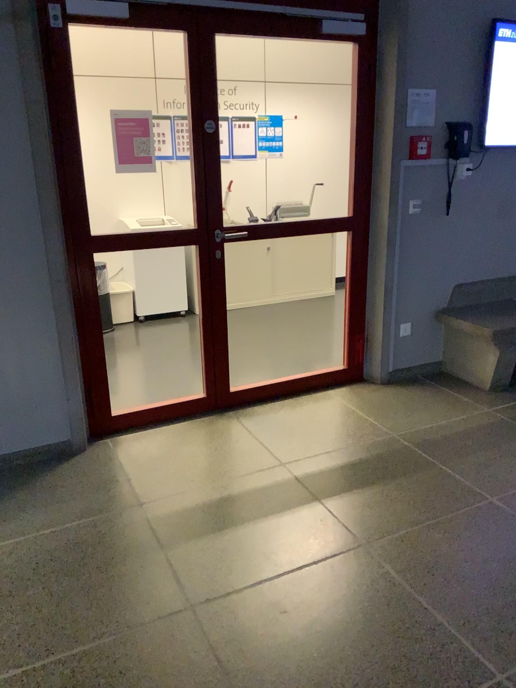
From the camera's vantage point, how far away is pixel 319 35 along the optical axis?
308cm

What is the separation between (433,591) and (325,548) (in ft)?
1.39

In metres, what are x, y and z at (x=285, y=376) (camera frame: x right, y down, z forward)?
(0.18, 0.26, 3.65)

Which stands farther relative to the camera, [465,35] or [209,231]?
[465,35]

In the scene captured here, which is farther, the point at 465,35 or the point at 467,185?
the point at 467,185

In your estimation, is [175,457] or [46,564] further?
[175,457]

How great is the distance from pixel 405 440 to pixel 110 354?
195 centimetres

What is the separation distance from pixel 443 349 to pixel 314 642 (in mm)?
2540

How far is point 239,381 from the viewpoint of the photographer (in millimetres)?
3789

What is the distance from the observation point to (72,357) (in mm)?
2885

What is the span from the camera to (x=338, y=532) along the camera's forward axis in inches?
91.3

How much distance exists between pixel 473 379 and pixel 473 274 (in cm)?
76

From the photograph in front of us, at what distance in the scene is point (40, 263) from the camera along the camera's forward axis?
2701 mm

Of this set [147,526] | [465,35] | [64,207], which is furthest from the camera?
[465,35]

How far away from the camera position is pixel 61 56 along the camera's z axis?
8.59 ft

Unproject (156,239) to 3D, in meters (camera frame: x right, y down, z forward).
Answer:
(-0.54, -0.52, 3.02)

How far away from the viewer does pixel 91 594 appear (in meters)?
2.01

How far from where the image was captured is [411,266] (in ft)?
12.2

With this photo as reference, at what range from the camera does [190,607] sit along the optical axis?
6.39ft

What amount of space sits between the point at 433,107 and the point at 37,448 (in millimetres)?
2982

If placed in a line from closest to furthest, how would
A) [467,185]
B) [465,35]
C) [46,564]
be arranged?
[46,564] < [465,35] < [467,185]

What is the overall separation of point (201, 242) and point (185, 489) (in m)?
1.33

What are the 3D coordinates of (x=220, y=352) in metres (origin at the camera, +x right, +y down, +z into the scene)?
(-0.22, 0.09, 3.35)
